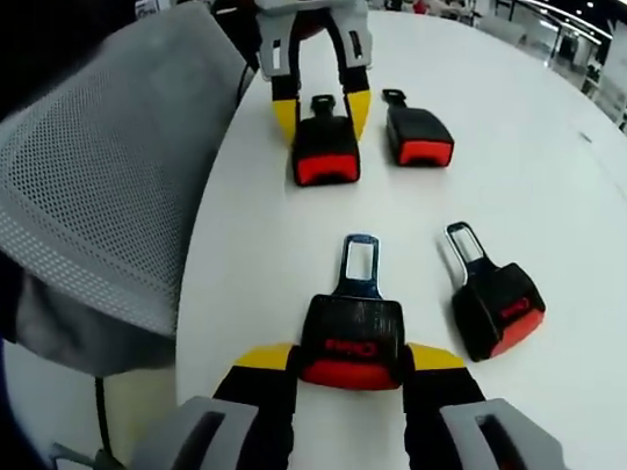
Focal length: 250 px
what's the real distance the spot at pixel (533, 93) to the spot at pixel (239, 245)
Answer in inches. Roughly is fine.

I get 25 in.

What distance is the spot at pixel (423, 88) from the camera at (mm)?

I'd say 287 mm.

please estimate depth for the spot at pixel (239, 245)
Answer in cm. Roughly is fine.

Roughly 17 cm from the viewpoint.

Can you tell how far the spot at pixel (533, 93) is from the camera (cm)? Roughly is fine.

Estimated at 31 cm.

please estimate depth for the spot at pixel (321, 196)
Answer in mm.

190 mm.

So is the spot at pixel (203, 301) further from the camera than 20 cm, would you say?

no

